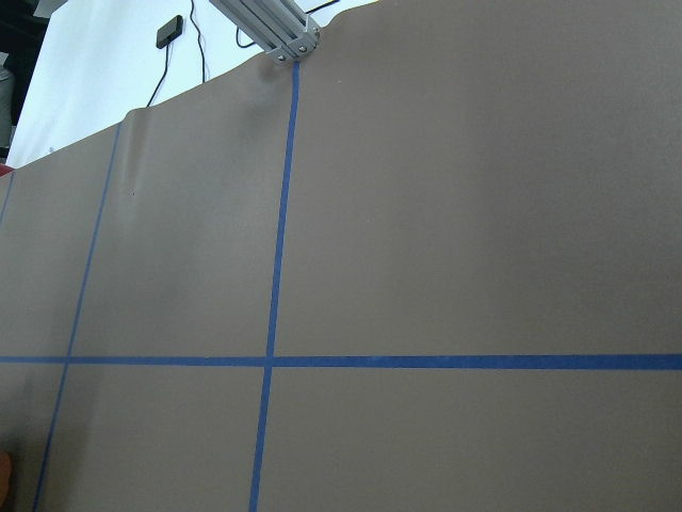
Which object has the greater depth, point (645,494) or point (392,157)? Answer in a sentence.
The more distant is point (392,157).

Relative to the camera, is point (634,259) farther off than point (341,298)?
No.

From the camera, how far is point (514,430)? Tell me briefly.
About 14.0 inches from the camera.

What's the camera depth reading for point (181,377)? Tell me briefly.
22.6 inches, roughly.

